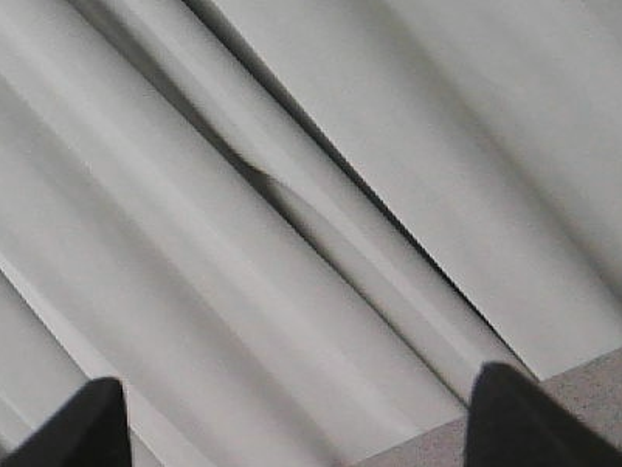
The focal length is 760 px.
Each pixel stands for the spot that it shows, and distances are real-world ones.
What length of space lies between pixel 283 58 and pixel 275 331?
0.957 ft

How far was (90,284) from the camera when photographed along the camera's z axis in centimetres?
77.7

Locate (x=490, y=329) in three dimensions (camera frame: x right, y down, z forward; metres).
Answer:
(0.157, 0.084, 0.670)

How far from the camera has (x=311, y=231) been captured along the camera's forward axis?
69.1 cm

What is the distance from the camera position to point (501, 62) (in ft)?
1.894

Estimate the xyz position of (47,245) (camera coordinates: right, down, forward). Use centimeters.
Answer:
(-26.8, 1.3, 77.0)

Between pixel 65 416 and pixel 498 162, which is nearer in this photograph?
pixel 65 416

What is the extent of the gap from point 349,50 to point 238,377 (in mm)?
378

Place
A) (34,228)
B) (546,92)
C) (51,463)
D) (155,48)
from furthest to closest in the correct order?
(34,228) → (155,48) → (546,92) → (51,463)

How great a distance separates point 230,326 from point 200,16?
1.056 feet

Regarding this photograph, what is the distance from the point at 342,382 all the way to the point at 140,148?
299mm

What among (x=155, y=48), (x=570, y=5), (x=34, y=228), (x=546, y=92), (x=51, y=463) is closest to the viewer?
(x=51, y=463)

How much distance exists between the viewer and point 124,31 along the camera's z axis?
670 millimetres

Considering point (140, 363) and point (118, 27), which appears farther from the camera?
point (140, 363)

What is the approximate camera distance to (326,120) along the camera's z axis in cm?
61.0

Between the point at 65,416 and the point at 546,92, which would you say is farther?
the point at 546,92

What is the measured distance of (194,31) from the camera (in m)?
0.628

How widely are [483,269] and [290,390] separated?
0.902 feet

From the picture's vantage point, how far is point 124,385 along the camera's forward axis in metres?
0.817

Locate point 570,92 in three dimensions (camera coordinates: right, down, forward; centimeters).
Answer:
(19.0, -10.4, 56.1)

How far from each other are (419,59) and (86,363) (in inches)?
19.69

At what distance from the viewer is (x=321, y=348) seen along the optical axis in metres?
0.737

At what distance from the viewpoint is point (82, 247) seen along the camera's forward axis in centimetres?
76.8
